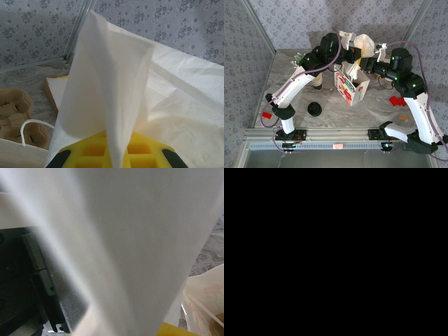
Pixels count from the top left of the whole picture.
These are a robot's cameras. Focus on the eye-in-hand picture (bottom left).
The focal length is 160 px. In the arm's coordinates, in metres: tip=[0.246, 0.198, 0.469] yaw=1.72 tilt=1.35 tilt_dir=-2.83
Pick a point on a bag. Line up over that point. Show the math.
Bag: at (219, 292)
Spot straight below the gripper: (130, 324)
Error right in the picture ≈ 0.050 m
Error up in the picture ≈ 0.166 m
Picture right, in the arm's axes = (cos(yaw), sin(yaw)) = (cos(1.72), sin(1.72)) = (-0.149, 0.989)
Picture up, in the arm's axes = (-sin(yaw), cos(yaw)) = (-0.989, -0.149)
Move = error right · picture right + error up · picture up = 0.050 · (-0.149, 0.989) + 0.166 · (-0.989, -0.149) = (-0.172, 0.025) m
New position = tip + move = (0.246, 0.198) + (-0.172, 0.025) = (0.074, 0.223) m
Distance to move = √((-0.172)² + 0.025²) = 0.174 m
Lined up to begin with (within 0.02 m)? 0.174 ≥ 0.02, so no
